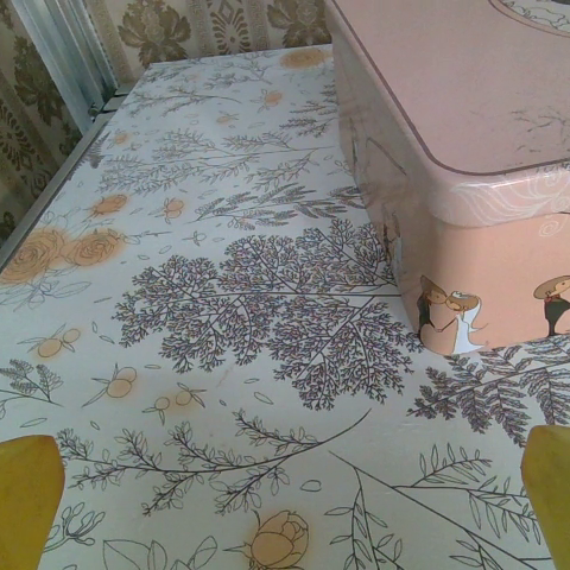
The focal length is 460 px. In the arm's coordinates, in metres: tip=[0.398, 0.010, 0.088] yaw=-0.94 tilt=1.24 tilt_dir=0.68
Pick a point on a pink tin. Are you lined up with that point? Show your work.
Pink tin: pixel (500, 118)
Spot straight below the gripper: (323, 553)
Error right in the picture: about 0.067 m
Error up in the picture: about 0.090 m
Picture right, in the arm's axes = (cos(yaw), sin(yaw)) = (cos(-0.94), sin(-0.94)) = (0.590, -0.808)
Picture up, in the arm's axes = (-sin(yaw), cos(yaw)) = (0.808, 0.590)
Move = error right * picture right + error up * picture up = 0.067 * (0.590, -0.808) + 0.090 * (0.808, 0.590) = (0.112, -0.001) m
Target = tip + move = (0.398, 0.010) + (0.112, -0.001) = (0.510, 0.009) m
Length of the move = sqrt(0.112^2 + (-0.001)^2) = 0.112 m
Lined up (within 0.02 m)? 0.112 >= 0.02, so no
